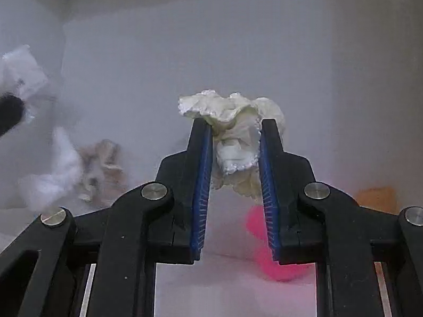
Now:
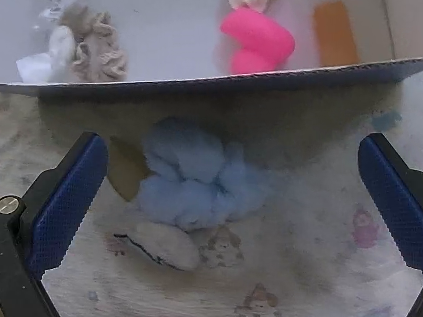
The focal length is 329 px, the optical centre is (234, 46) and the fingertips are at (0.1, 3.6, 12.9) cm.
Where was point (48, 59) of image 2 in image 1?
[53, 182]
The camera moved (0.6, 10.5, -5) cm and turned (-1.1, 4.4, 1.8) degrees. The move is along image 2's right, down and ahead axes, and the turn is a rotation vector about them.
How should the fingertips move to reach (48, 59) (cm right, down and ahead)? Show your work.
Match in image 1: (53, 182)
Lens distortion: too large to triangulate
Depth by eye ≈ 25.7 cm
Right of the camera ≈ -16.5 cm
Down from the camera ≈ 1.1 cm
Offset = (right, down, depth) - fingertips = (-16.5, 1.1, 25.7) - (0.1, 3.6, 12.9) = (-16.6, -2.5, 12.8) cm
Between the fingers? no
